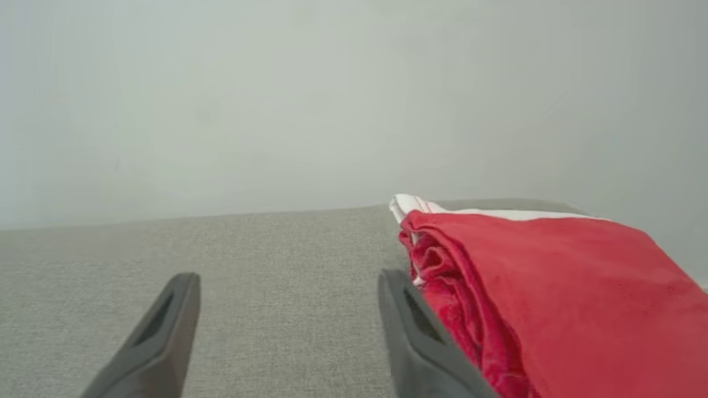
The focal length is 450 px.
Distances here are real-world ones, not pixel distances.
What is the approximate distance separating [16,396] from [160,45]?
1.405 ft

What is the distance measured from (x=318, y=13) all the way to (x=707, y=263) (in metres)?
0.74

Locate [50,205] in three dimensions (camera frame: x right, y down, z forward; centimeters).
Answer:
(-42.0, 0.5, 57.4)

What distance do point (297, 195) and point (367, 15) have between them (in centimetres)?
23.5

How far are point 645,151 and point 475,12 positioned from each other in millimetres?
325

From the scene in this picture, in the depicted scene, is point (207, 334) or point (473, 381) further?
point (207, 334)

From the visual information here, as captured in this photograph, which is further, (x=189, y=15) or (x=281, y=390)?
(x=189, y=15)

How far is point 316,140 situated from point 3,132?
1.314 feet

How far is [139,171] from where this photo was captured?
1.892 ft

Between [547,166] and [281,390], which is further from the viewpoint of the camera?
[547,166]

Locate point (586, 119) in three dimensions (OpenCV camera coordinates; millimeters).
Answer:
(306, -102, 646)

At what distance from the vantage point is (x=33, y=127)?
1.752 ft

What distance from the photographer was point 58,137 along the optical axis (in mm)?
543

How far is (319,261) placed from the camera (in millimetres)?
347

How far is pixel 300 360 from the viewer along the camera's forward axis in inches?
9.79

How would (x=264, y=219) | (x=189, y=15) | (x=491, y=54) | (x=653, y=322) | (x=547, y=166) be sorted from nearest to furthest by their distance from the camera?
1. (x=653, y=322)
2. (x=264, y=219)
3. (x=189, y=15)
4. (x=491, y=54)
5. (x=547, y=166)

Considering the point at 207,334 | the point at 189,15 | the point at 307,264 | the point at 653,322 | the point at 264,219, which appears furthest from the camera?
the point at 189,15

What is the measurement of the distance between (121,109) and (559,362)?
553mm

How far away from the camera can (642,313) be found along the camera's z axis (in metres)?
0.22

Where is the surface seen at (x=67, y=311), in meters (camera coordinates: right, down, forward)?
(-0.199, 0.076, 0.279)

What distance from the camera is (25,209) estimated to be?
1.870 feet

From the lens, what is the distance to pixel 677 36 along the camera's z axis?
61.9cm

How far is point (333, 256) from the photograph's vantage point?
1.167 feet
